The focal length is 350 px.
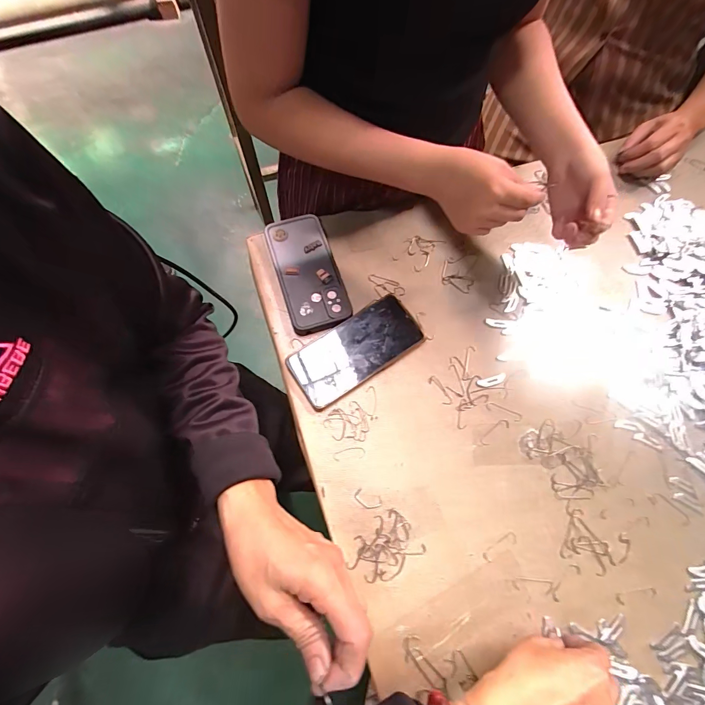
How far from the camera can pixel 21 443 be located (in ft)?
0.58

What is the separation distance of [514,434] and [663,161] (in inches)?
19.36

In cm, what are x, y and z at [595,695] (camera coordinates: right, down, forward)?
(18.2, 25.8, 26.3)

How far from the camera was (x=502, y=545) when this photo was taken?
0.38 meters

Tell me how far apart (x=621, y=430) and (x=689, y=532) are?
0.396 feet

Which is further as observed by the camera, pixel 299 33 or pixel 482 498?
pixel 482 498

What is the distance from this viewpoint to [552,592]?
0.36 meters

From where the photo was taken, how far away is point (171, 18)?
1694 millimetres

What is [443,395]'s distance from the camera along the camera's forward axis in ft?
1.42

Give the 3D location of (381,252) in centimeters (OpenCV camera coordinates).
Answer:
(4.1, -14.2, 49.8)

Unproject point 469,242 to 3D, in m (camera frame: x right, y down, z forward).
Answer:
(0.168, -0.159, 0.503)

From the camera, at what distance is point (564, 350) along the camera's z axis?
17.93 inches

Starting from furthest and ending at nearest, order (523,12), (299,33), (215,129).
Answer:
(215,129)
(523,12)
(299,33)

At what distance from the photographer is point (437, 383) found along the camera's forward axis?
437 millimetres

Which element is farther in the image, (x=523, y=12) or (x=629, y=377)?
(x=629, y=377)

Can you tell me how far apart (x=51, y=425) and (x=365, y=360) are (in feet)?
1.00

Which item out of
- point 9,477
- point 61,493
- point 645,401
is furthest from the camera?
point 645,401

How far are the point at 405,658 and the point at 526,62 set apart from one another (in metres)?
0.68

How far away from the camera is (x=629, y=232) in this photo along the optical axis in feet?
1.74

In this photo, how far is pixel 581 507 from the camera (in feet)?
1.29

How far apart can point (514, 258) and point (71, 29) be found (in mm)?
2507

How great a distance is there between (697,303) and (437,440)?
1.377ft

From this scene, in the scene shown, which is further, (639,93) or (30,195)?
(639,93)
